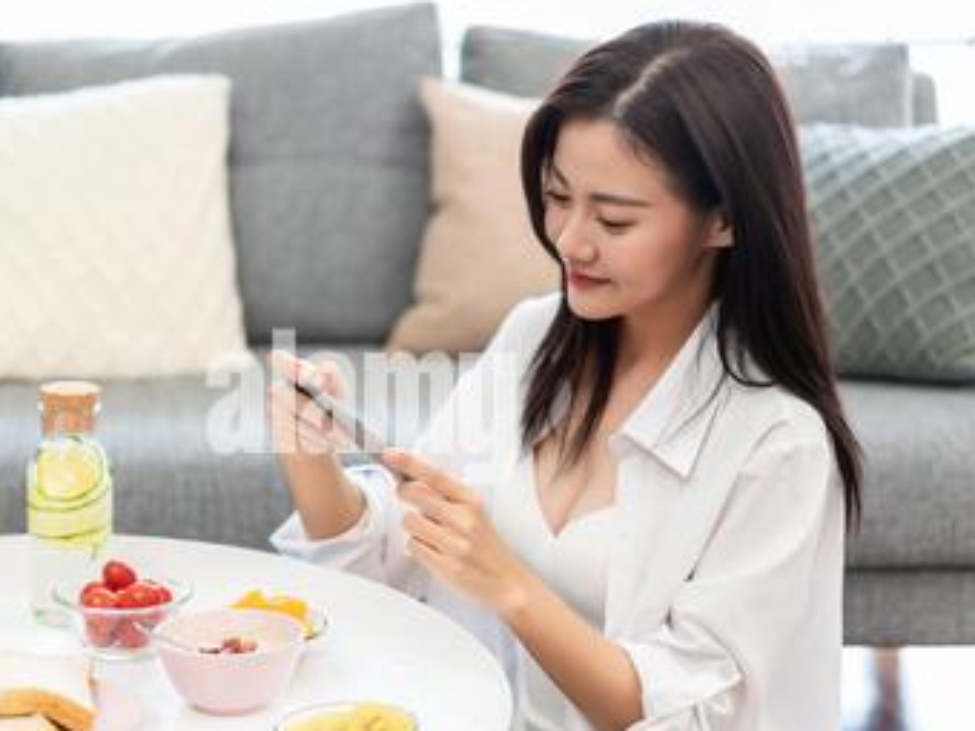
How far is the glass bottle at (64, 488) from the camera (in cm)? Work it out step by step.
Endpoints: (68, 380), (67, 623)
Physical size ≈ 21.6 cm
Size in the image = √((68 - 67)² + (623 - 380)²) = 243 px
Focal length ≈ 1730 px
Depth = focal length × physical size / size in the image = 1730 × 21.6 / 243 = 153.8 cm
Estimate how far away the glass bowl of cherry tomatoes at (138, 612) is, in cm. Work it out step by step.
Endpoints: (152, 577), (97, 652)
Physical size ≈ 7.9 cm
Size in the image = √((152 - 97)² + (652 - 577)²) = 93 px
Depth = focal length × physical size / size in the image = 1730 × 7.9 / 93 = 147.0 cm
